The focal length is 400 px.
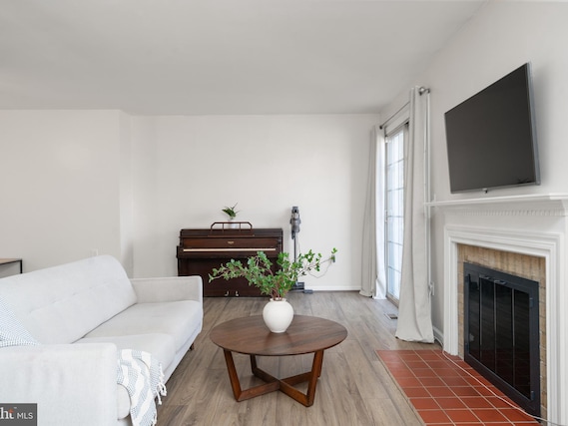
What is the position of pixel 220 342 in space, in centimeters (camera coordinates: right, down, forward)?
(-38, 76, 234)

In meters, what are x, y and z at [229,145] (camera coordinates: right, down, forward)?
(-0.80, -0.99, 5.79)

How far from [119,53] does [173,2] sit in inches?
43.0

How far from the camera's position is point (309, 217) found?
5.76 meters

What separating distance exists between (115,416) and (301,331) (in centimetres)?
125

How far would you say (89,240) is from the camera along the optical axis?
5.46 meters

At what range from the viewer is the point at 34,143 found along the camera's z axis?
17.8ft

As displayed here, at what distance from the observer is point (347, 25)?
118 inches

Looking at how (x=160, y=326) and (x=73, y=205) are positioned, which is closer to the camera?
(x=160, y=326)

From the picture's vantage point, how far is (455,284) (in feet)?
10.0

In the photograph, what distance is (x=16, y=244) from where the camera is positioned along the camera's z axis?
5.44 m

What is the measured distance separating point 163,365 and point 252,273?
2.45 ft

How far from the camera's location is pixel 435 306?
11.8ft

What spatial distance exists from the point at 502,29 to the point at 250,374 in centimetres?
279

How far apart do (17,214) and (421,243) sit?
5228 mm

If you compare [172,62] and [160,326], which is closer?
[160,326]

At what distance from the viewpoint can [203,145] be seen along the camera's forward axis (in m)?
5.80

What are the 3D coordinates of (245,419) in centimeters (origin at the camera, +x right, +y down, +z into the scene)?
(-21, 113, 217)

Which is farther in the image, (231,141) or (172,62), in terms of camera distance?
(231,141)

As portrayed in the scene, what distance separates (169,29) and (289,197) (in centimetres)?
312

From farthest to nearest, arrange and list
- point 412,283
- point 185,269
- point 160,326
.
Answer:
point 185,269 → point 412,283 → point 160,326

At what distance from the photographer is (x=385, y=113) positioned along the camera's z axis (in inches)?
211

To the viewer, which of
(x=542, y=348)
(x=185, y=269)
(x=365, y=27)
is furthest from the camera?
(x=185, y=269)
